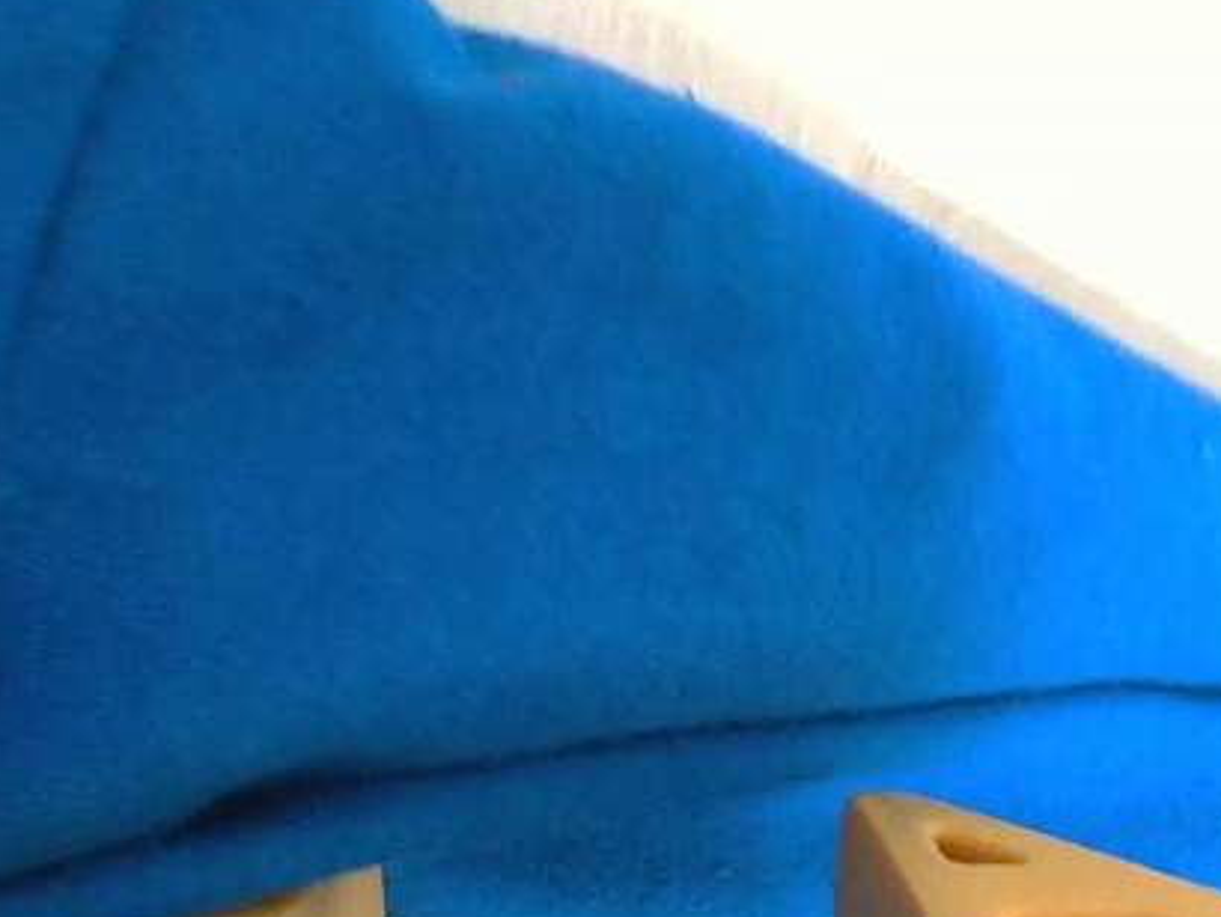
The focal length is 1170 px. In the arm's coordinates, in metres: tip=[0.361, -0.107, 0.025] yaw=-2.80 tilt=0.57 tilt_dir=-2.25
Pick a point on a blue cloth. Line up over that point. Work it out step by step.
Blue cloth: pixel (260, 433)
Going straight down, the gripper lands at: (574, 832)
Error right in the picture ~ -0.025 m
Error up in the picture ~ 0.035 m
Picture right, in the arm's axes = (cos(yaw), sin(yaw)) = (cos(-2.80), sin(-2.80)) = (-0.942, -0.335)
Picture up, in the arm's axes = (-sin(yaw), cos(yaw)) = (0.335, -0.942)
Move = error right * picture right + error up * picture up = -0.025 * (-0.942, -0.335) + 0.035 * (0.335, -0.942) = (0.035, -0.025) m
Target = tip + move = (0.361, -0.107) + (0.035, -0.025) = (0.396, -0.132) m
Length of the move = sqrt(0.035**2 + (-0.025)**2) = 0.043 m
Lined up already (within 0.02 m)? 0.043 >= 0.02, so no
